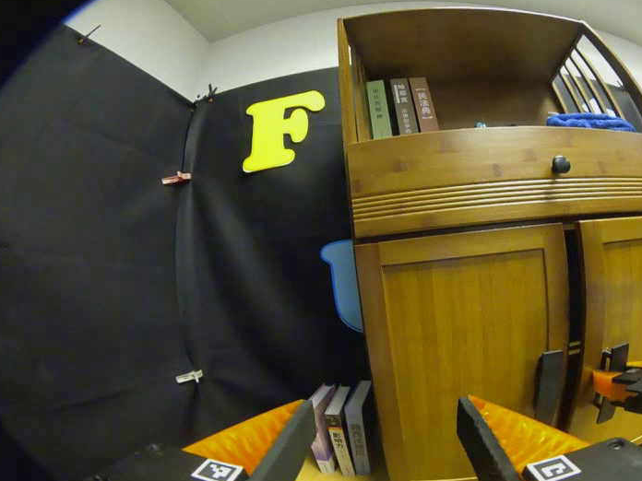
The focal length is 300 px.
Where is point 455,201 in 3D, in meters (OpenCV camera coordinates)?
(0.164, -0.058, 0.336)

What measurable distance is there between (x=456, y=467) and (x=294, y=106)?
1190mm

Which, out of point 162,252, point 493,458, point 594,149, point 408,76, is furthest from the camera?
point 162,252

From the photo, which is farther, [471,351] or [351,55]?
[351,55]

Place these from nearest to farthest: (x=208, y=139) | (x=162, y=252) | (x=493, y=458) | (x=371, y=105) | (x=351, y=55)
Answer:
(x=493, y=458)
(x=351, y=55)
(x=371, y=105)
(x=162, y=252)
(x=208, y=139)

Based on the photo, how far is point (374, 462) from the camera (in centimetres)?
51.6

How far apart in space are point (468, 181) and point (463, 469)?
53.3 centimetres

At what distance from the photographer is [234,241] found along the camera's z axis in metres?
0.923

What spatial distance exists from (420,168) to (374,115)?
33.0 centimetres

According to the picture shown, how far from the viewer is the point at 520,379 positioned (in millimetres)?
292

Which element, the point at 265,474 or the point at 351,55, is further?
the point at 351,55

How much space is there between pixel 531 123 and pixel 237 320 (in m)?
1.135

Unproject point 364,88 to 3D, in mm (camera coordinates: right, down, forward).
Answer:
(82, -405, 603)

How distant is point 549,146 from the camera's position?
29.0cm

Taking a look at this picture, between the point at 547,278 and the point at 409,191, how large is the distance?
22.4cm

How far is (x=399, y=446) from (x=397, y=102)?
776 millimetres

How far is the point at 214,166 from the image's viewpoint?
0.971 meters

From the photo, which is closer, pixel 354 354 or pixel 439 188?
pixel 439 188

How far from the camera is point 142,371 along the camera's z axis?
666 millimetres

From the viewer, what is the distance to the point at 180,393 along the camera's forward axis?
75.7 cm

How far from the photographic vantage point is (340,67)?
447 millimetres

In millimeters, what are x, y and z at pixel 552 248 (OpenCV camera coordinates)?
(290, 6, 289)

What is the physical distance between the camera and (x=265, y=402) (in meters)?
0.862
